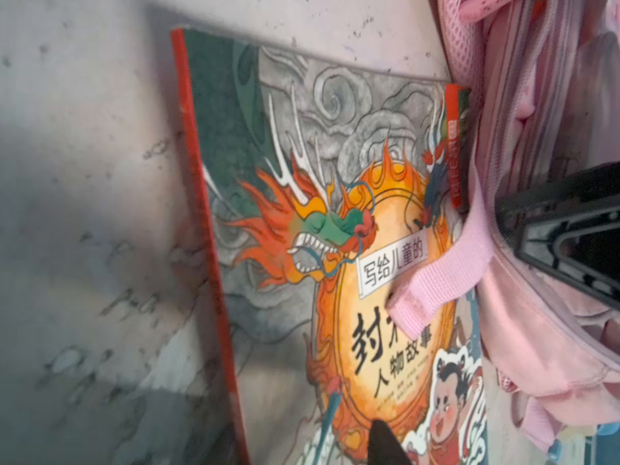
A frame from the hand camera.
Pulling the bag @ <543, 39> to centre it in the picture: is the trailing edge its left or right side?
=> Right
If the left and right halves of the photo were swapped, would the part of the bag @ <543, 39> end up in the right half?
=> No
